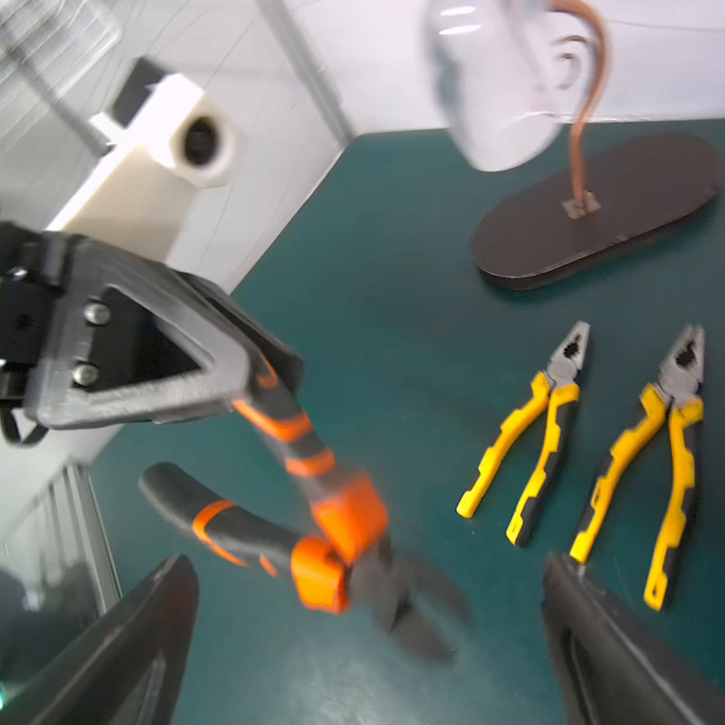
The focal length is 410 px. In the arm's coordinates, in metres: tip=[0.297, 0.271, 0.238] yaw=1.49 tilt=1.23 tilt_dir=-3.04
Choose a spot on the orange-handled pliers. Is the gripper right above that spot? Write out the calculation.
Orange-handled pliers: pixel (330, 521)
Where the gripper would land: (533, 682)
Offset right in the picture ≈ -0.017 m
Offset up in the picture ≈ 0.021 m
Picture right, in the arm's axes = (cos(yaw), sin(yaw)) = (cos(1.49), sin(1.49)) = (0.081, 0.997)
Picture up, in the arm's axes = (-sin(yaw), cos(yaw)) = (-0.997, 0.081)
Move = offset right × picture right + offset up × picture up = -0.017 × (0.081, 0.997) + 0.021 × (-0.997, 0.081) = (-0.022, -0.015) m
New position = tip + move = (0.297, 0.271) + (-0.022, -0.015) = (0.275, 0.256) m
Length of the move = √((-0.022)² + (-0.015)²) = 0.027 m
Lined up (within 0.02 m)? 0.027 ≥ 0.02, so no
